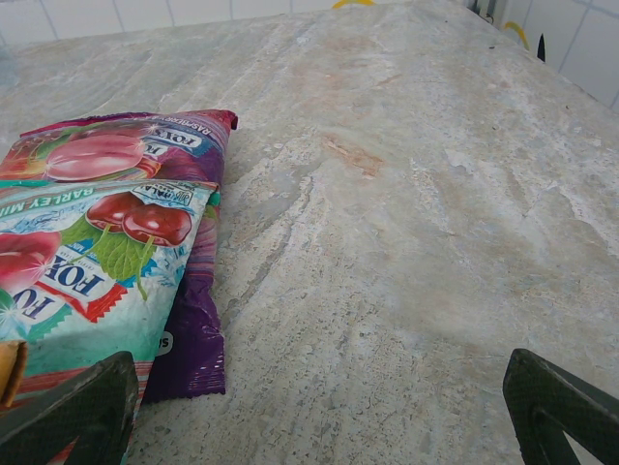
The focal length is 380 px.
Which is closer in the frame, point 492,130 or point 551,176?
point 551,176

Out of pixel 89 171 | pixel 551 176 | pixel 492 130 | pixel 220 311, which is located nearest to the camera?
pixel 220 311

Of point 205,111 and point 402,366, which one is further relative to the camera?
point 205,111

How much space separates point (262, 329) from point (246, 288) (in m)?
0.023

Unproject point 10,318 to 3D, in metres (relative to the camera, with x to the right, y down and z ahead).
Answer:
(-0.088, 0.025, 0.108)

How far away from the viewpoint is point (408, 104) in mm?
275

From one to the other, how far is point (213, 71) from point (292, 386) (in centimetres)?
29.4

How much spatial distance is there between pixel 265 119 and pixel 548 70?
0.231 meters

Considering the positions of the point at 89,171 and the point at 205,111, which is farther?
the point at 205,111

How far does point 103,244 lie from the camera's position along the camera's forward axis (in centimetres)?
12.5

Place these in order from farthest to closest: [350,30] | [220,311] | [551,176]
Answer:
[350,30], [551,176], [220,311]

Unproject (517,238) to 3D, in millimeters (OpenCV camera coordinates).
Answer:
(97, 3, 178)

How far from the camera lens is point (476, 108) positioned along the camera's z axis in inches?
10.47

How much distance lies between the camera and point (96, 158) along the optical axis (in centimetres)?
18.6

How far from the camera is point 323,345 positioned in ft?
0.480

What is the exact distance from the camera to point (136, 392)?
95 millimetres

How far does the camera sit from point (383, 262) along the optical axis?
173 mm

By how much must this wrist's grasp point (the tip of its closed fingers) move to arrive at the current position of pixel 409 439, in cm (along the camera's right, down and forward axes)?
(2.9, 3.2, 2.7)

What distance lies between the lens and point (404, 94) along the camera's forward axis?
0.285 meters

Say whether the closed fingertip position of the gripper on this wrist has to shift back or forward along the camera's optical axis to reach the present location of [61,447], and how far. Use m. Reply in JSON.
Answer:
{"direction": "back", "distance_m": 0.027}

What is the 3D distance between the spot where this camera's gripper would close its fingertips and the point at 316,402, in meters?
0.044

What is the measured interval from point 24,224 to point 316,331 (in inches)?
4.44

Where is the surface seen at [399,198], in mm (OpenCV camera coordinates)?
(46, -19, 203)

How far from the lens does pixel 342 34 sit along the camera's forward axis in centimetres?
38.3

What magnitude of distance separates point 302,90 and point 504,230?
19.1 cm

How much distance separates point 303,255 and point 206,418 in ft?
0.261

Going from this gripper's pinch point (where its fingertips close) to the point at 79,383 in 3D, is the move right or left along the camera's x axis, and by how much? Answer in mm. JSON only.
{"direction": "left", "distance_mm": 49}
